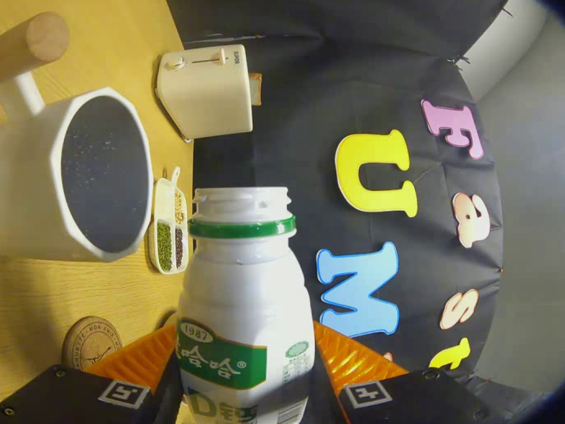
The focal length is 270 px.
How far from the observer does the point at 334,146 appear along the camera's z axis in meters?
0.753

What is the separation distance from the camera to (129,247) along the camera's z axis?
11.0 centimetres

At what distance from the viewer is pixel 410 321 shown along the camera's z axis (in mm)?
751

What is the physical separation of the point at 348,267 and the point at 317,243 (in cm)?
12.3

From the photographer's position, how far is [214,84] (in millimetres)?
356

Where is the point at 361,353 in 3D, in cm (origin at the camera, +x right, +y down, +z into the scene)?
(3.7, 7.1, 10.1)

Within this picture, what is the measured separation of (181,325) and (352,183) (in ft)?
2.368

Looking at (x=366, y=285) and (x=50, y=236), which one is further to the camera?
(x=366, y=285)

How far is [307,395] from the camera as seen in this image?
0.095 metres

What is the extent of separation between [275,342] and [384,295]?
2.528 feet

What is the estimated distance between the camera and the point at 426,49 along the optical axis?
2.538 feet

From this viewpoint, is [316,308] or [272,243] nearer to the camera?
[272,243]

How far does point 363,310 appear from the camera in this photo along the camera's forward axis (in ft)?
2.405

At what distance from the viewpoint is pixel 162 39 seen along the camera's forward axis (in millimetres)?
394

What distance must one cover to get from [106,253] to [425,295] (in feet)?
2.995

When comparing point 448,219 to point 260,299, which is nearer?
point 260,299

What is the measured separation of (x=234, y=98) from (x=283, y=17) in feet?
1.812

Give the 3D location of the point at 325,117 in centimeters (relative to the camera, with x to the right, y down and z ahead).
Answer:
(13.7, -32.2, 75.6)

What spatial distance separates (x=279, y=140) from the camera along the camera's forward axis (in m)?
0.736

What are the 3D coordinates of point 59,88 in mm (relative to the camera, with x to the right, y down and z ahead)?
(-175, -119, 138)

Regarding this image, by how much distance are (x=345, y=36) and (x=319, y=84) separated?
0.895ft
